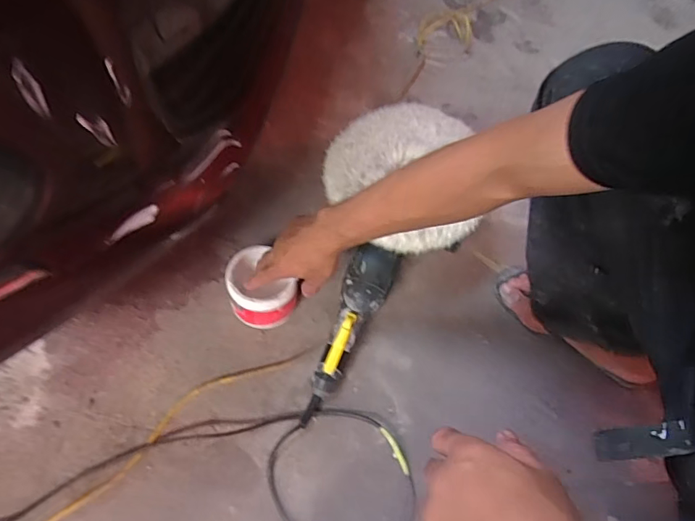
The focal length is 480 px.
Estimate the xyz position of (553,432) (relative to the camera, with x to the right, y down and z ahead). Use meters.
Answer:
(0.304, 0.254, 0.705)

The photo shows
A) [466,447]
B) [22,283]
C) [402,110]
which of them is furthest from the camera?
[402,110]

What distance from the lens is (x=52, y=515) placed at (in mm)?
585

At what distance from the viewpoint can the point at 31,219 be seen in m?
0.407

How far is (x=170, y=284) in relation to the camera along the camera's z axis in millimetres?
786

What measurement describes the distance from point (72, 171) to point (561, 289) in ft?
2.172

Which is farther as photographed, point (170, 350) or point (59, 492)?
point (170, 350)

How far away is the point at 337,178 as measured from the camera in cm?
72.2

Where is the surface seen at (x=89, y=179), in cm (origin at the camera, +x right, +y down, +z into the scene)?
(-31.7, -10.0, 58.5)

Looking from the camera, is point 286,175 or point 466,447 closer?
point 466,447

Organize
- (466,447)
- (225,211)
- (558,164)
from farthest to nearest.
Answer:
(225,211) → (558,164) → (466,447)

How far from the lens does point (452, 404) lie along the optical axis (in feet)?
2.347

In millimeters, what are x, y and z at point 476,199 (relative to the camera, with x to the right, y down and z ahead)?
(124, -59, 461)

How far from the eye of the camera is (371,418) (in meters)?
0.687

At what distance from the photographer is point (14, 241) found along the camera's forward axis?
410mm

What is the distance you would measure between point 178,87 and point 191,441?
45.2 cm

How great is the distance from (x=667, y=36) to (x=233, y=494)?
1.713 metres

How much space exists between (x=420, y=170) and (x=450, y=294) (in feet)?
1.234

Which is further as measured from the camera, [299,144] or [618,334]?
[299,144]

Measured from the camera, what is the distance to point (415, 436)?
0.681 metres

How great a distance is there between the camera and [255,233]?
2.891ft

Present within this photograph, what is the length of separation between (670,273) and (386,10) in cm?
111.2

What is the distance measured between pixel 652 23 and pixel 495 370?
1.320m
